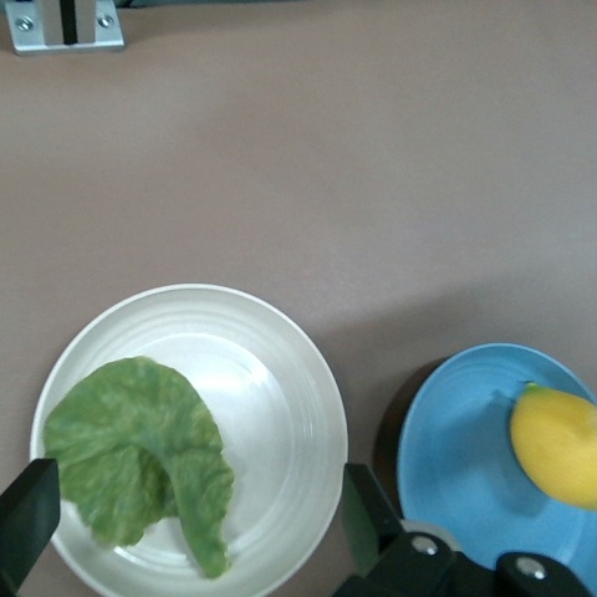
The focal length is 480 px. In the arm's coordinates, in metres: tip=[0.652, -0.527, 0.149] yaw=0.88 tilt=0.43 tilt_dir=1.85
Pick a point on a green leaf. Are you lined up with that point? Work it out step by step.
Green leaf: at (132, 435)
Where the gripper would land: (160, 464)
Error right in the picture ~ -0.017 m
Error up in the picture ~ 0.017 m
Picture right, in the arm's axes = (cos(yaw), sin(yaw)) = (cos(0.88), sin(0.88)) = (0.637, 0.771)
Picture up, in the arm's axes = (-sin(yaw), cos(yaw)) = (-0.771, 0.637)
Move = error right * picture right + error up * picture up = -0.017 * (0.637, 0.771) + 0.017 * (-0.771, 0.637) = (-0.024, -0.002) m
New position = tip + move = (0.652, -0.527) + (-0.024, -0.002) = (0.628, -0.529) m
Length of the move = sqrt((-0.024)**2 + (-0.002)**2) = 0.024 m
Lined up (within 0.02 m)? 0.024 >= 0.02, so no
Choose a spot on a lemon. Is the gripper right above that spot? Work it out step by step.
Lemon: at (569, 447)
Where the gripper would land: (160, 464)
Error right in the picture ~ 0.267 m
Error up in the picture ~ 0.004 m
Picture right, in the arm's axes = (cos(yaw), sin(yaw)) = (cos(0.88), sin(0.88)) = (0.637, 0.771)
Picture up, in the arm's axes = (-sin(yaw), cos(yaw)) = (-0.771, 0.637)
Move = error right * picture right + error up * picture up = 0.267 * (0.637, 0.771) + 0.004 * (-0.771, 0.637) = (0.167, 0.208) m
New position = tip + move = (0.652, -0.527) + (0.167, 0.208) = (0.819, -0.319) m
Length of the move = sqrt(0.167**2 + 0.208**2) = 0.267 m
Lined up (within 0.02 m)? 0.267 >= 0.02, so no
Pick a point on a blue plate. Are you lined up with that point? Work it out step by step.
Blue plate: at (464, 484)
Where the gripper would land: (160, 464)
Error right in the picture ~ 0.223 m
Error up in the picture ~ -0.022 m
Picture right, in the arm's axes = (cos(yaw), sin(yaw)) = (cos(0.88), sin(0.88)) = (0.637, 0.771)
Picture up, in the arm's axes = (-sin(yaw), cos(yaw)) = (-0.771, 0.637)
Move = error right * picture right + error up * picture up = 0.223 * (0.637, 0.771) + (-0.022) * (-0.771, 0.637) = (0.159, 0.158) m
New position = tip + move = (0.652, -0.527) + (0.159, 0.158) = (0.811, -0.369) m
Length of the move = sqrt(0.159**2 + 0.158**2) = 0.224 m
Lined up (within 0.02 m)? 0.224 >= 0.02, so no
